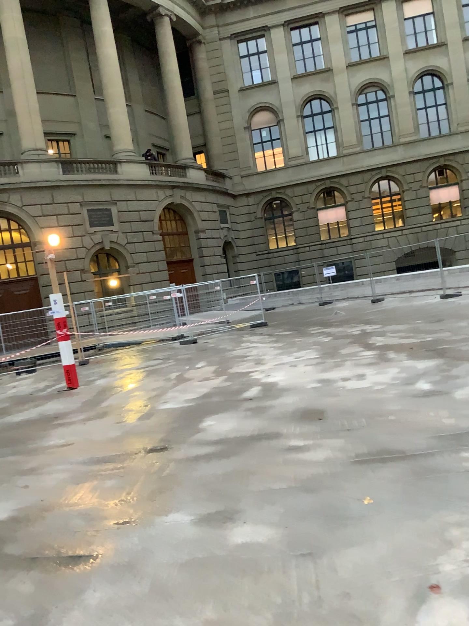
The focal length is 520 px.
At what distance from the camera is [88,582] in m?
2.77

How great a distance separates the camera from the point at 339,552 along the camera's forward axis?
2.64m

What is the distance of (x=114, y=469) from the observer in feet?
15.2

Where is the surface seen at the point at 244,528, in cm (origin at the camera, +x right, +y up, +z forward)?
(6, -132, 308)

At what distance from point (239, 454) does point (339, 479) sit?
1122mm

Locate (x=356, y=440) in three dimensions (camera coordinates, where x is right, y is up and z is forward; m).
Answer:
(1.05, -1.14, 4.41)

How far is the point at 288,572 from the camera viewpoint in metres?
2.55

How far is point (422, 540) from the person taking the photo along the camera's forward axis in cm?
265

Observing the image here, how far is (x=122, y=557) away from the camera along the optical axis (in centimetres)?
298

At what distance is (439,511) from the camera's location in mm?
2943

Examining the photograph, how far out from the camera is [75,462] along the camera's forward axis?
500cm

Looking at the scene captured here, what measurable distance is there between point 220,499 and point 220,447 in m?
1.22

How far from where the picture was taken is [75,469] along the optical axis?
4.78 meters

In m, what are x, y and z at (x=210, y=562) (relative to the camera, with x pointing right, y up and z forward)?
(-0.12, -1.36, 2.76)
